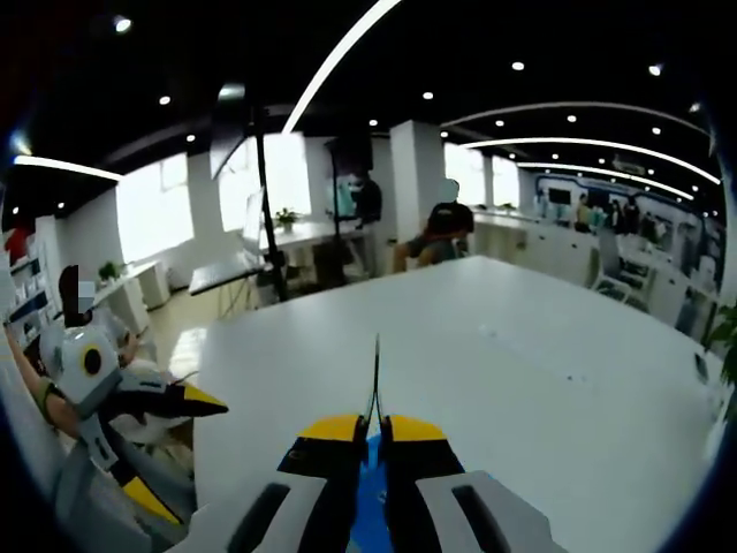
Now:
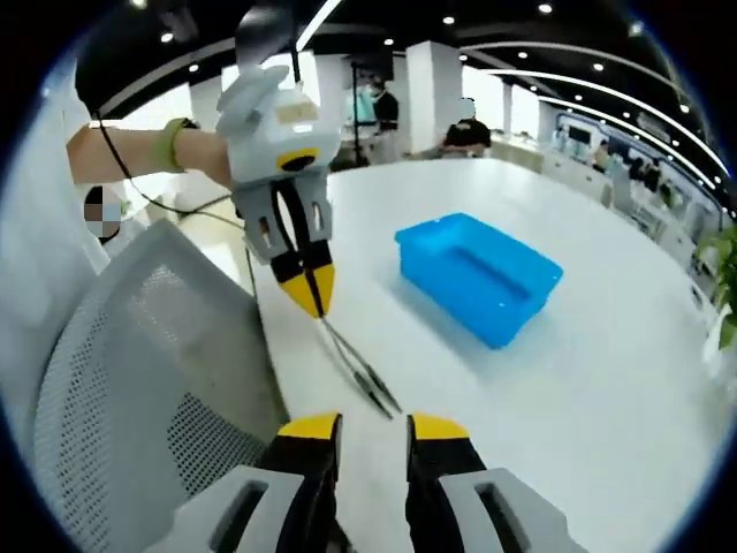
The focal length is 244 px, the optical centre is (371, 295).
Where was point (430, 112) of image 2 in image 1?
[413, 196]
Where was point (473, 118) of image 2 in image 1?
[455, 201]
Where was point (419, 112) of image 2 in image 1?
[404, 196]
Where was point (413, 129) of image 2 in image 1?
[398, 214]
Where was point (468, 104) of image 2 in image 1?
[450, 185]
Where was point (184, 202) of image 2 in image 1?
[177, 276]
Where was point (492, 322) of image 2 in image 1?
out of view
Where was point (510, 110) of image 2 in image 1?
[491, 182]
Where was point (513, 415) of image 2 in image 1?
out of view
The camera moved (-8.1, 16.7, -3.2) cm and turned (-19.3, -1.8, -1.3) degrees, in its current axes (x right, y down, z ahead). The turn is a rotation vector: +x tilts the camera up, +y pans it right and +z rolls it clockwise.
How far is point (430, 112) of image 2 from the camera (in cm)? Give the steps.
Match in image 1: (413, 196)
Lens distortion: too large to triangulate
Estimated depth ≈ 302.4 cm
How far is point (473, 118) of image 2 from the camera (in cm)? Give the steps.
Match in image 1: (455, 201)
Lens distortion: too large to triangulate
Estimated depth ≈ 181.8 cm
